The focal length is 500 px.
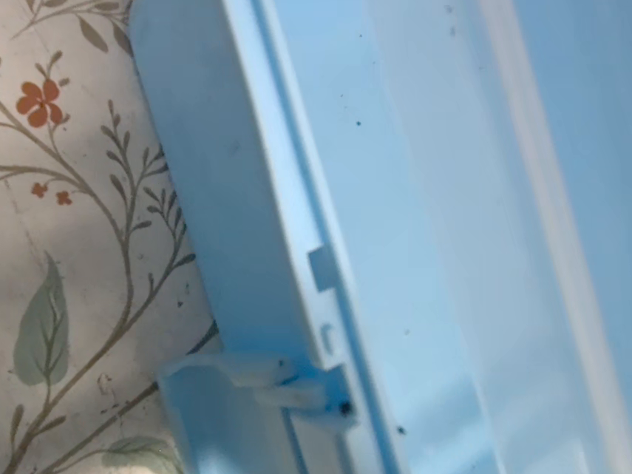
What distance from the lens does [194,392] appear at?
0.138 metres

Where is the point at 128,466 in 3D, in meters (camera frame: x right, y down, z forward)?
(-0.053, 0.061, 0.129)

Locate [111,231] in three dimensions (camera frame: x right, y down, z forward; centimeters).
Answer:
(-5.9, -0.2, 13.5)

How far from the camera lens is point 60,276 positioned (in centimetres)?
12.5

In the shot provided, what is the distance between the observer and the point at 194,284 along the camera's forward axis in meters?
0.148

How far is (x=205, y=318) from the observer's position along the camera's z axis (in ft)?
0.488

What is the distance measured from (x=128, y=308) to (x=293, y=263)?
0.069 metres

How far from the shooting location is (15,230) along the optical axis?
120 mm

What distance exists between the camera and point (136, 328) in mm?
136

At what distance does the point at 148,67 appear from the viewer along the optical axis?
5.48 inches

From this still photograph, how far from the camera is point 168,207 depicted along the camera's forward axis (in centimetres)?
14.6

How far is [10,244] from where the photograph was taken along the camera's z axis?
119 millimetres

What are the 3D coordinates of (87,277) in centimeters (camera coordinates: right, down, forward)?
(-6.4, 1.1, 12.9)

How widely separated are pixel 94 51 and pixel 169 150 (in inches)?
1.39
